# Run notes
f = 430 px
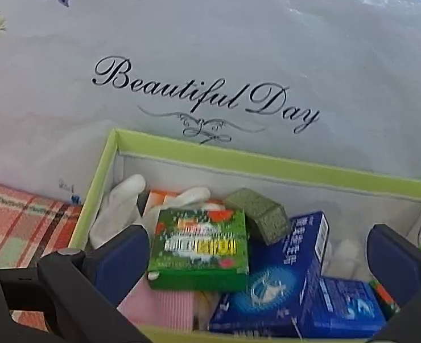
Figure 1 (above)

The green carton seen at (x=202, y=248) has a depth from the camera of 26.1 cm.
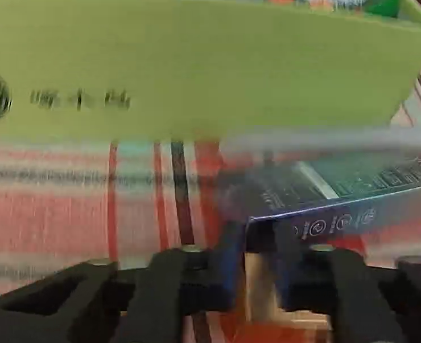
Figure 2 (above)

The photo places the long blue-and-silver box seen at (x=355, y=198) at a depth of 15.3 cm.
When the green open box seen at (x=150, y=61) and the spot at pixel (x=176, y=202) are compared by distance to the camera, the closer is the green open box seen at (x=150, y=61).
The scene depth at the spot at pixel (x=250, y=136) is 22.3 cm.
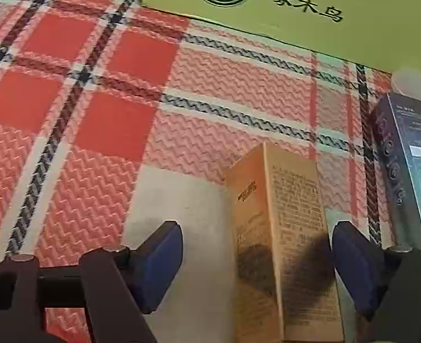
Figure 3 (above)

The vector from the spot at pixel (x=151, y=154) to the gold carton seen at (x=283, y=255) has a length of 7.9 cm.
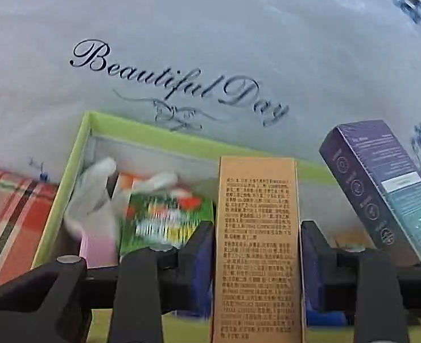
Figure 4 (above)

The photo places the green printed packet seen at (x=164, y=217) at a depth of 28.3 cm.
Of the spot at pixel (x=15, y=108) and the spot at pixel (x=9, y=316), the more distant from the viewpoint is the spot at pixel (x=15, y=108).
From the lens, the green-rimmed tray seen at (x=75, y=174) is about 27.5 cm away.
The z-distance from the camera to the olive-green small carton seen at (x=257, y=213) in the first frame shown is 29.0 cm.
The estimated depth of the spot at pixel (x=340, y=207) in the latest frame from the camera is 37.1 cm.
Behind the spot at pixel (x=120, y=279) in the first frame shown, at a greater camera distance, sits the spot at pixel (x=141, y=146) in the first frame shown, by 19.8 cm.
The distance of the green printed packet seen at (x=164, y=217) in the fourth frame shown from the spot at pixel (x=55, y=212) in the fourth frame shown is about 7.5 cm.
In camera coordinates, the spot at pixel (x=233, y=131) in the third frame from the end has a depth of 22.0 cm.
